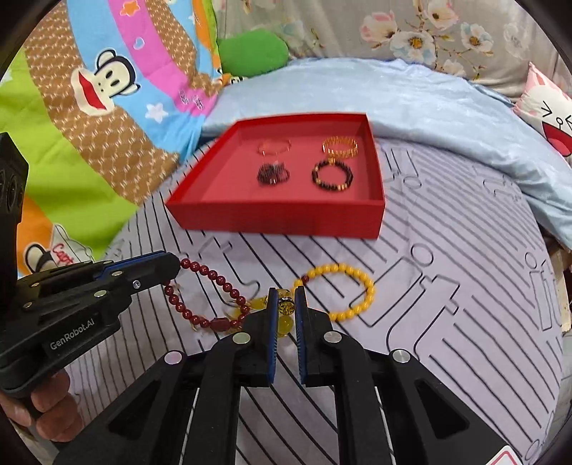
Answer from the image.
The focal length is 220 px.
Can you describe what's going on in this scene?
A black gripper reaches over a striped, patterned sheet where some beaded jewelry is lying. Behind it is a divided container with more bracelets and bands inside. Colorful cartoon fabric, a pale blue cloth and floral material fill the background.
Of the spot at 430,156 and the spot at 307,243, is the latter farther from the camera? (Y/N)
N
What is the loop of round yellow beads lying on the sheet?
A beaded bracelet
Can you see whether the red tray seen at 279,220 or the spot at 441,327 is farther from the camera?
I'd go with the red tray seen at 279,220.
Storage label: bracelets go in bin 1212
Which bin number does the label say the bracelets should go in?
Bin 1212
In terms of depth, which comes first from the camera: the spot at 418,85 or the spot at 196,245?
The nearer one is the spot at 196,245.
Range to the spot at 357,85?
Around 48.7 centimeters.
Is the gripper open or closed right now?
The gripper is nearly closed, with only a narrow gap between its fingers.
